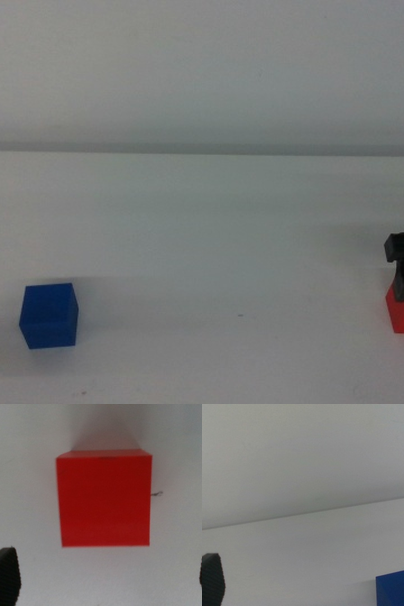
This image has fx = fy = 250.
the blue cube at x=400, y=587 left-right relation to gripper: Right.
the blue cube at x=400, y=587 approach-axis distance ahead of gripper: 12.4 centimetres.
